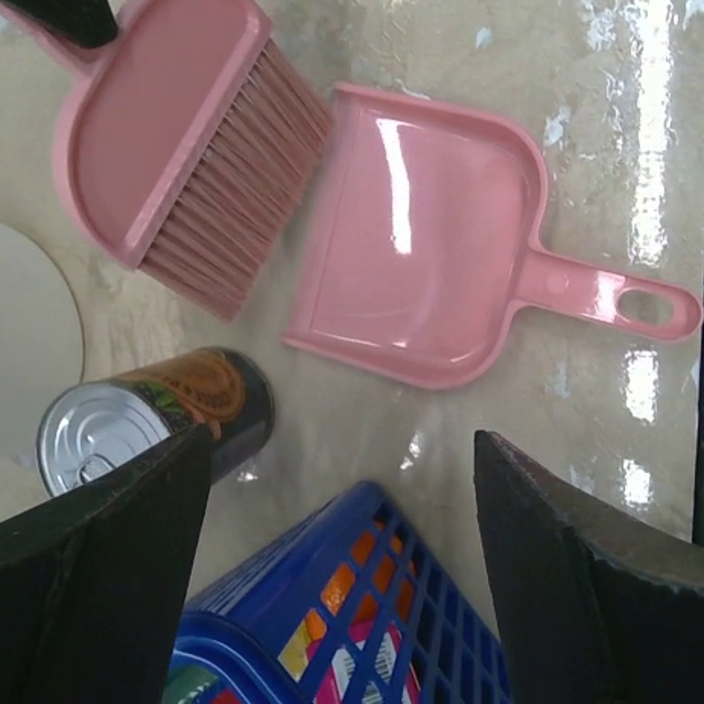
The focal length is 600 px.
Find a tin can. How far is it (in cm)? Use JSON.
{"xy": [101, 423], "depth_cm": 26.2}
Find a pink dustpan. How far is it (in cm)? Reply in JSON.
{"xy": [426, 254], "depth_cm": 32.3}
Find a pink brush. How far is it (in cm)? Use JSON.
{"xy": [189, 142], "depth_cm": 23.3}
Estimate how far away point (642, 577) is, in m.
0.063
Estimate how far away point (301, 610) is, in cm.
19.7
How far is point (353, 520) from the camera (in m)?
0.286
